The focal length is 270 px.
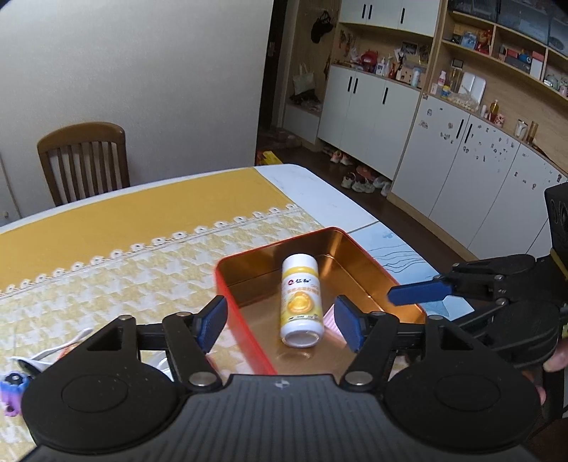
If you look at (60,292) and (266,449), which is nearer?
(266,449)

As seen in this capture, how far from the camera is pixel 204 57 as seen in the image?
36.33 inches

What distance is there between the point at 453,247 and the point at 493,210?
1.459 feet

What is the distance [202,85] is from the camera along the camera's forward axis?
100.2 cm

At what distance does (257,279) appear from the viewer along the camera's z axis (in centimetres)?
34.2

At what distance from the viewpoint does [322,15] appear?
2.201 meters

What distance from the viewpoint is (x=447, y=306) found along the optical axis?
0.354m

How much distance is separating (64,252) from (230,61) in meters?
1.072

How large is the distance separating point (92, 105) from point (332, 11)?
2.706 m

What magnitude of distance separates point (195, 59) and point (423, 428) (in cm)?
124.3

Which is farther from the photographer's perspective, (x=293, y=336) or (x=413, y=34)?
(x=413, y=34)

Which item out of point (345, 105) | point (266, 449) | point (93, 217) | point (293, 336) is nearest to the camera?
point (266, 449)

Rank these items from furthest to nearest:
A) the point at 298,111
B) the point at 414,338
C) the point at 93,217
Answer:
the point at 298,111
the point at 93,217
the point at 414,338

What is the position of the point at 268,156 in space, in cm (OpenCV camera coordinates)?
(-8.3, -53.5, 170.9)

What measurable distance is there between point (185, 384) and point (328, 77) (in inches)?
107.37

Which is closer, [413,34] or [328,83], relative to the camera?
[413,34]

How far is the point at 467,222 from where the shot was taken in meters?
1.557

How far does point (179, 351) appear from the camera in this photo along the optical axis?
7.3cm

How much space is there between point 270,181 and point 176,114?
761mm

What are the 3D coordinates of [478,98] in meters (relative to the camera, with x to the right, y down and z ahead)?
(1.454, -1.021, 1.364)

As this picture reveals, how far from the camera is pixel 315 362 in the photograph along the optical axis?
0.267 metres

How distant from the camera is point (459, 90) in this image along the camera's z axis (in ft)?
4.646

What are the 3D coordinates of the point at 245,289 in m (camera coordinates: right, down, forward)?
(-0.046, 0.065, 0.329)
